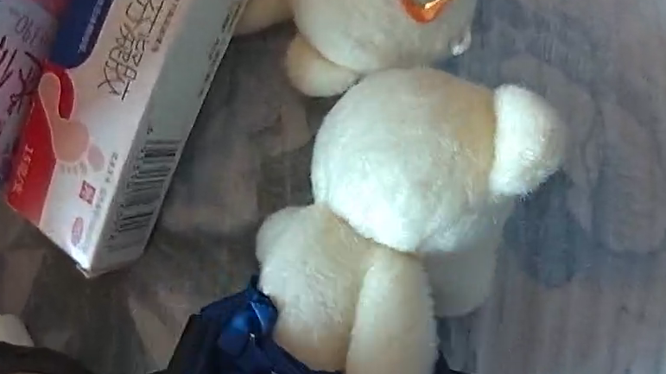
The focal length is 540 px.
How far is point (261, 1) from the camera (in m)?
0.134
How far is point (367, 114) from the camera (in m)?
0.098
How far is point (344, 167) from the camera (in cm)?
9.8
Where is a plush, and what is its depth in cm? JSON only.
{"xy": [421, 165], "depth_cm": 9.1}
